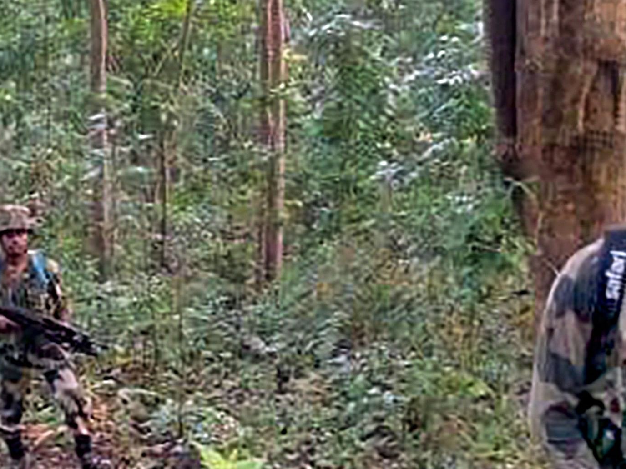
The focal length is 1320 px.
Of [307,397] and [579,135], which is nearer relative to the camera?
[579,135]

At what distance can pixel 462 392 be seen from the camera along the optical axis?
6.24 meters

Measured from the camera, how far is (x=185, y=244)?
15377 millimetres

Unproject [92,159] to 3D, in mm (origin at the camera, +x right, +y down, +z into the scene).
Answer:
(-2296, -773, 13715)

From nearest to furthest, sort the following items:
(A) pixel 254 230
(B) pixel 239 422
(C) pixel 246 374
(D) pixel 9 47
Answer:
(B) pixel 239 422 < (C) pixel 246 374 < (A) pixel 254 230 < (D) pixel 9 47

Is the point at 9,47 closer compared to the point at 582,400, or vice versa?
the point at 582,400

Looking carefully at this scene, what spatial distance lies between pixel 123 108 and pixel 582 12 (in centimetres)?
962

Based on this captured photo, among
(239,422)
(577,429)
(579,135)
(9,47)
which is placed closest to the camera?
(577,429)

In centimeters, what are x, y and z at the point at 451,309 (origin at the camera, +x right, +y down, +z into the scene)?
(72, 40, 695)

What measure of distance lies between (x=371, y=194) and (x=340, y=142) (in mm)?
738

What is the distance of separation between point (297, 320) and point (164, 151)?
16.2 ft

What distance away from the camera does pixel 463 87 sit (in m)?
9.17

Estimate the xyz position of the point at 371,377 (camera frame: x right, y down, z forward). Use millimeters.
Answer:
(348, 860, 7870)

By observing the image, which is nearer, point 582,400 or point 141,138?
point 582,400

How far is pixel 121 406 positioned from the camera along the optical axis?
9127 mm

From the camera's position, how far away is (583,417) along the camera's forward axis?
3.24 metres

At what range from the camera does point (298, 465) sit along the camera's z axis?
694 cm

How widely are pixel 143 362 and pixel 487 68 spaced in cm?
362

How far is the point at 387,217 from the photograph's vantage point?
10366 millimetres

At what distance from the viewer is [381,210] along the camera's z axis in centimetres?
1072

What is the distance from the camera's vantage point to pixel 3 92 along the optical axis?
59.4 ft

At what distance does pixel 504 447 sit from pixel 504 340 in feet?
3.51

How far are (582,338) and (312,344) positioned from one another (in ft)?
21.3
